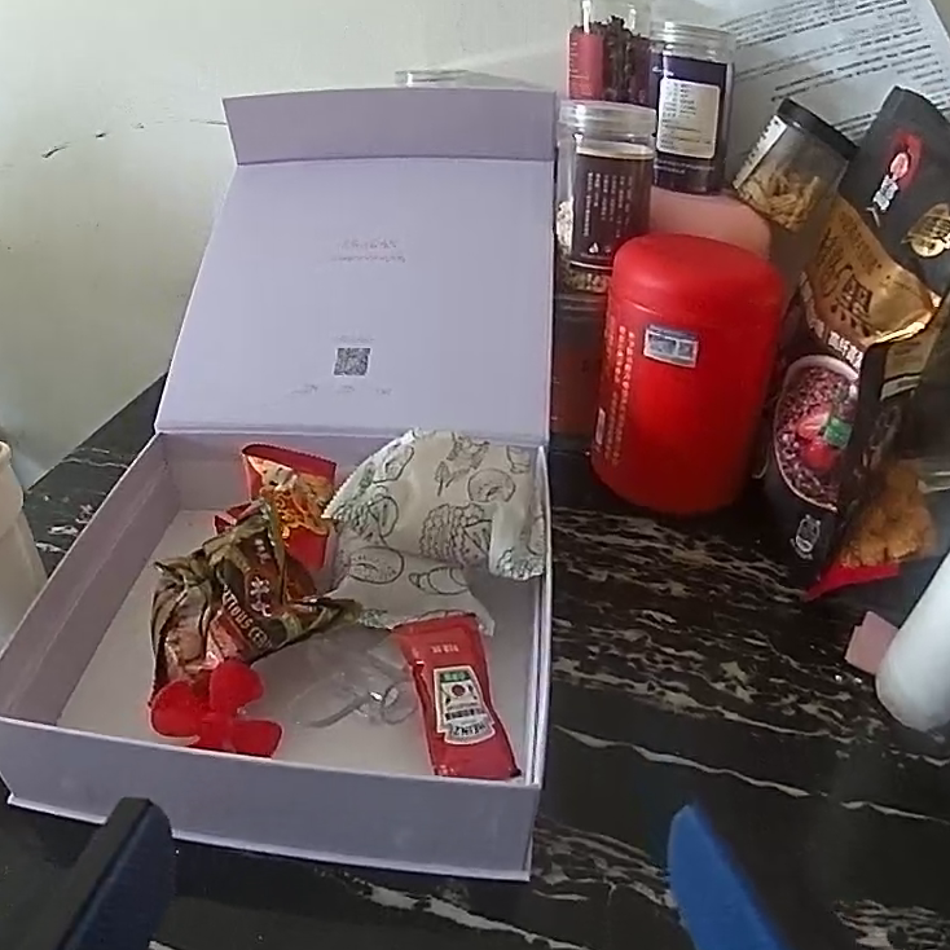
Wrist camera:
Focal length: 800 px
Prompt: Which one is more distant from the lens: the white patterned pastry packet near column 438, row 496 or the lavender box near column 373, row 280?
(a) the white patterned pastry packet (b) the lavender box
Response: b

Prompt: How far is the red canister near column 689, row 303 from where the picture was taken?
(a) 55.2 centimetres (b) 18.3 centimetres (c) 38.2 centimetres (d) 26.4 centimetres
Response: c

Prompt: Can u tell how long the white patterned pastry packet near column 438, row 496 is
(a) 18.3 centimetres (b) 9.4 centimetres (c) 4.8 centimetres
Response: b

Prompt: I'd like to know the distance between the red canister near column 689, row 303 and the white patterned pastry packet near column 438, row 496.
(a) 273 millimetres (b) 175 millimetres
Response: b

